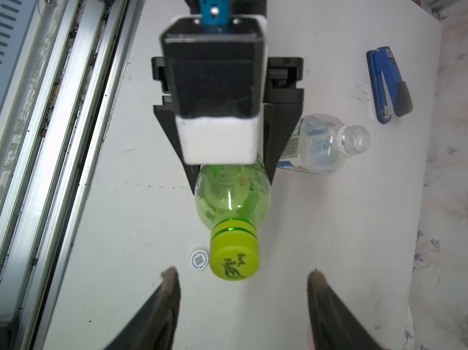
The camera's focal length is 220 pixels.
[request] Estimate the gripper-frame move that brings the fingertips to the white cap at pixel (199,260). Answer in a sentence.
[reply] Move the gripper 6.9 cm left, 19.8 cm down and 17.9 cm forward.
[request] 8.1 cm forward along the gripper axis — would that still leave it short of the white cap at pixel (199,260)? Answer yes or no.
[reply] yes
